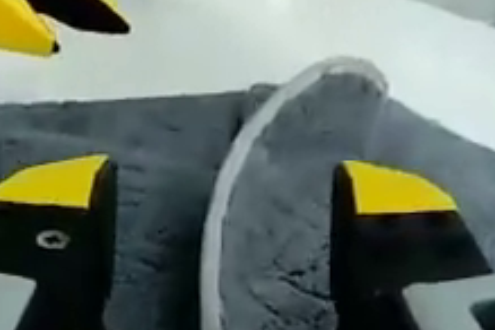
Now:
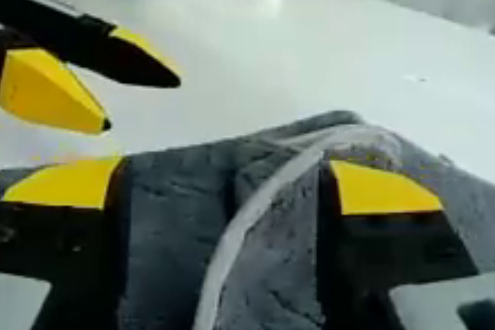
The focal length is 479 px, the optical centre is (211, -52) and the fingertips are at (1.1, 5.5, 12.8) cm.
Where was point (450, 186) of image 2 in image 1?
[436, 141]
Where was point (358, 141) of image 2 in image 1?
[344, 70]
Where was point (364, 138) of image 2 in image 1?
[350, 69]
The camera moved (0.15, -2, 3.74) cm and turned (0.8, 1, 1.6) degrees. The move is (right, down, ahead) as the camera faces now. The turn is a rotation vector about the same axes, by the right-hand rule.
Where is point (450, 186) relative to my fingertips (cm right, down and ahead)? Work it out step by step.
In image 1: (436, 141)
Lens distortion: too large to triangulate
Depth ≈ 27.1 cm
Right of the camera ≈ 16.5 cm
Down from the camera ≈ 16.5 cm
From the fingertips = (right, down, depth) - fingertips = (16.5, 16.5, 27.1) - (1.1, 5.5, 12.8) = (15.4, 11.0, 14.3) cm
Between the fingers? no
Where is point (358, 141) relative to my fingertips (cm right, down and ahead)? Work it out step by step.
In image 1: (344, 70)
Lens distortion: too large to triangulate
Depth ≈ 17.3 cm
Right of the camera ≈ 5.8 cm
Down from the camera ≈ 7.7 cm
From the fingertips = (right, down, depth) - fingertips = (5.8, 7.7, 17.3) - (1.1, 5.5, 12.8) = (4.7, 2.2, 4.5) cm
Between the fingers? no
